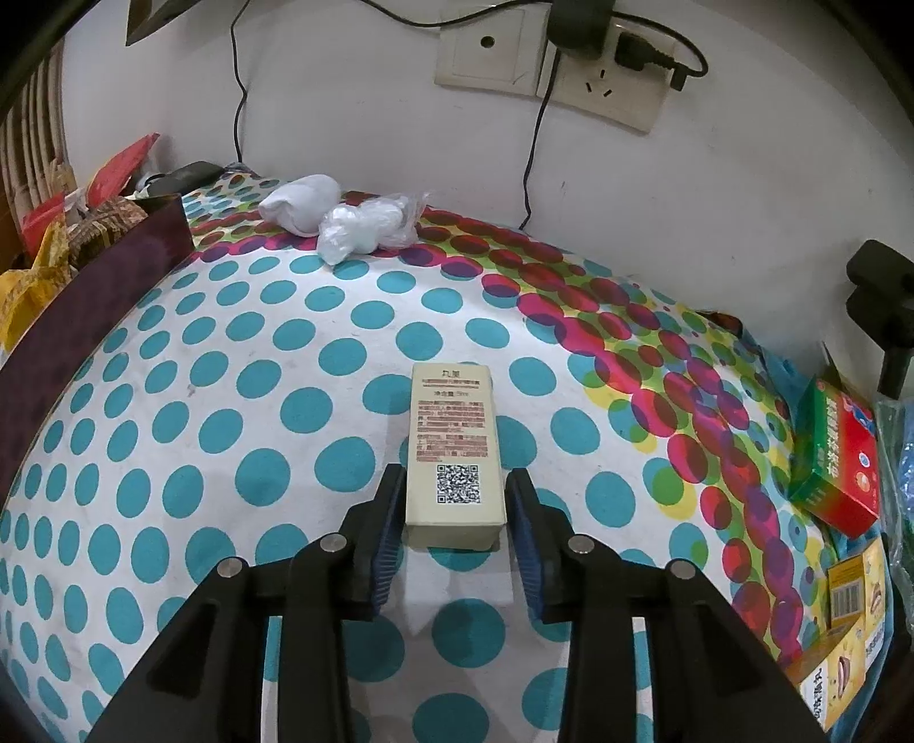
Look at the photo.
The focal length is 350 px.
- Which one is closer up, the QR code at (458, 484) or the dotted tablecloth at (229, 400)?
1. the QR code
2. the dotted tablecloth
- 1
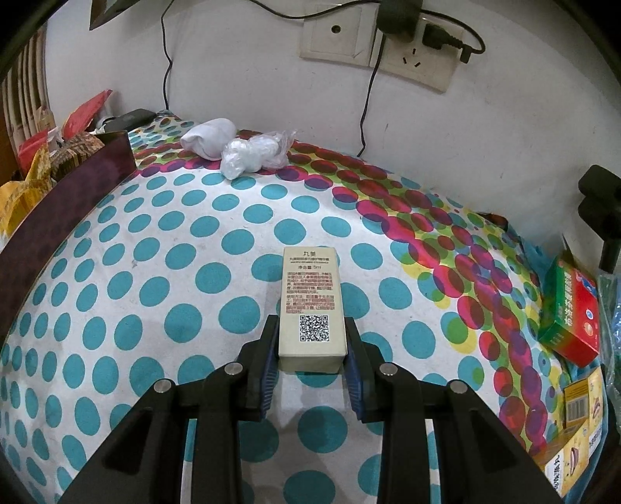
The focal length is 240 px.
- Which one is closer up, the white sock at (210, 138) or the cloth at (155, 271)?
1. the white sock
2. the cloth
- 2
